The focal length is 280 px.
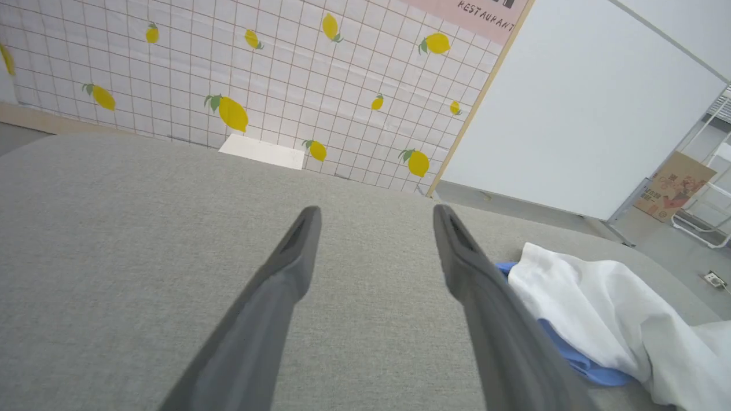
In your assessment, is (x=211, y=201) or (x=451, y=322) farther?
(x=211, y=201)

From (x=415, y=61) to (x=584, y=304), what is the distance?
0.705 meters

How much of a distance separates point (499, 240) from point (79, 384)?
42.8 cm

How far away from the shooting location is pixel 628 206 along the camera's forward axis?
1.436 m

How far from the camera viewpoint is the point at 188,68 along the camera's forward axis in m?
0.725

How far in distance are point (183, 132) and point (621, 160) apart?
1.793m

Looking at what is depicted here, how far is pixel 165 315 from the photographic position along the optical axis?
185 mm

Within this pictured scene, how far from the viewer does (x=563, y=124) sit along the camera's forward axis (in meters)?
1.146

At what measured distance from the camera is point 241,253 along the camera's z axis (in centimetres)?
24.0

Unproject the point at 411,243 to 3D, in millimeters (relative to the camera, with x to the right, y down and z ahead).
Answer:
(52, 42, 326)

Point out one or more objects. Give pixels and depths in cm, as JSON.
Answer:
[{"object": "cardboard box", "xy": [676, 184], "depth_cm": 207.8}]

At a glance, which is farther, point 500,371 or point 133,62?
point 133,62

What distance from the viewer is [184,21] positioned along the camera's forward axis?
66.0 centimetres

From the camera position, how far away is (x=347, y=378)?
0.616 ft

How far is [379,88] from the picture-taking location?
807 millimetres

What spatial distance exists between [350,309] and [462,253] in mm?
153

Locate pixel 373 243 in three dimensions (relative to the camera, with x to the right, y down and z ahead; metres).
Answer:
(0.008, 0.040, 0.304)

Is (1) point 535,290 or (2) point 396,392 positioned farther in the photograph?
(1) point 535,290
